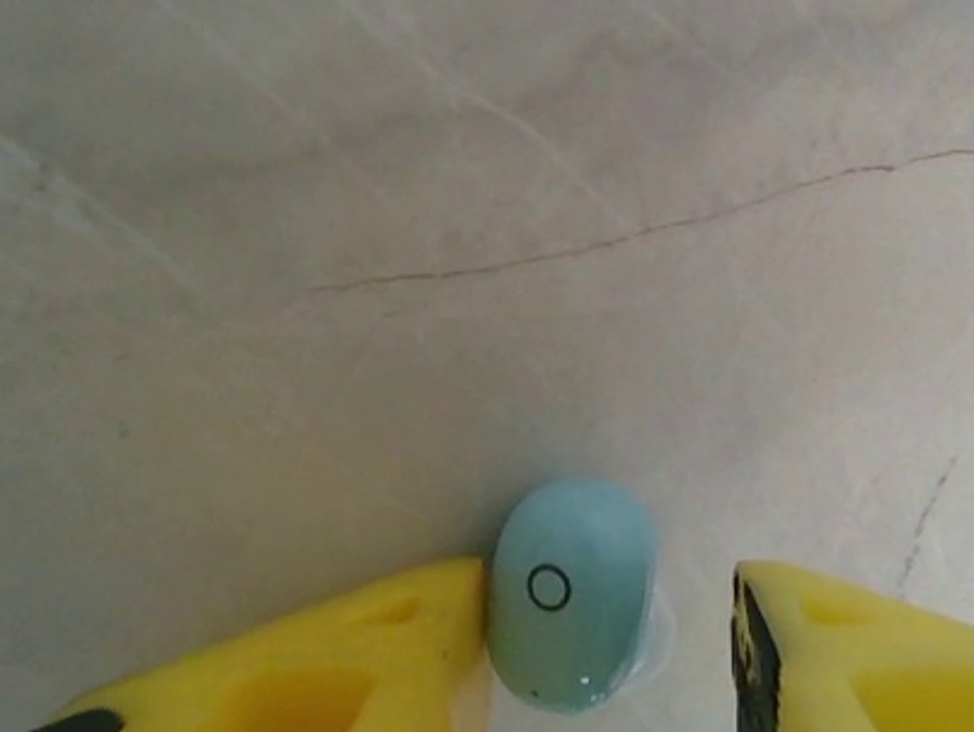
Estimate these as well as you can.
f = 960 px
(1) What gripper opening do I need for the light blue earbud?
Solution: 16 mm.
